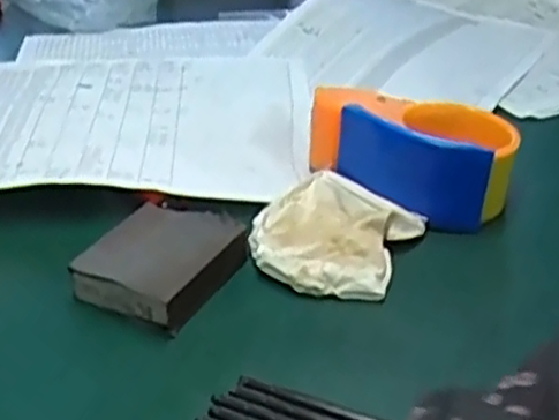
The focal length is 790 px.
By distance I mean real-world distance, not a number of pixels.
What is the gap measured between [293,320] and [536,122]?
0.32 meters

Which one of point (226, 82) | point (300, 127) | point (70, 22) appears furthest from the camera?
point (70, 22)

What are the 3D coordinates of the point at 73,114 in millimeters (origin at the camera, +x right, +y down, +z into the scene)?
(-157, -72, 592)

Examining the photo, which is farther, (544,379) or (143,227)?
(143,227)

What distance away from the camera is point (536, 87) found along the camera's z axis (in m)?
0.72

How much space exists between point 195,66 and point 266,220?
23.6 centimetres

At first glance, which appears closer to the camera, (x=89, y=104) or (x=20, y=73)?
(x=89, y=104)

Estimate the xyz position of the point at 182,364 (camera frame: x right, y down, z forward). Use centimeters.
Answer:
(-5.0, 7.9, 40.2)

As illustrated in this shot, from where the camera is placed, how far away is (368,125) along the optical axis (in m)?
0.52

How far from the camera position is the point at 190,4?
1.16 meters

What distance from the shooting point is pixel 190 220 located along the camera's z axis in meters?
0.47

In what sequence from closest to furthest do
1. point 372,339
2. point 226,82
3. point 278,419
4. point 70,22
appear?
point 278,419
point 372,339
point 226,82
point 70,22

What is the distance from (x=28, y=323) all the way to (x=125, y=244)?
9.3cm

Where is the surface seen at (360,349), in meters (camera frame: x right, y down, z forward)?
(0.044, 0.075, 0.430)

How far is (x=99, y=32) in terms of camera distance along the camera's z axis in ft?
2.71

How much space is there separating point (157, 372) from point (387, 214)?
6.65 inches

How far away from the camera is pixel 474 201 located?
504mm

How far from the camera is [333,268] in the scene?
1.458 feet

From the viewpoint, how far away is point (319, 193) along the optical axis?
20.52 inches

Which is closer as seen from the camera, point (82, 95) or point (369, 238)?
point (369, 238)

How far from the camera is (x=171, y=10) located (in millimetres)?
1167

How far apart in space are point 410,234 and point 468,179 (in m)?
0.05

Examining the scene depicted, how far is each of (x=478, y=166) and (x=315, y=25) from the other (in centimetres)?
29.6
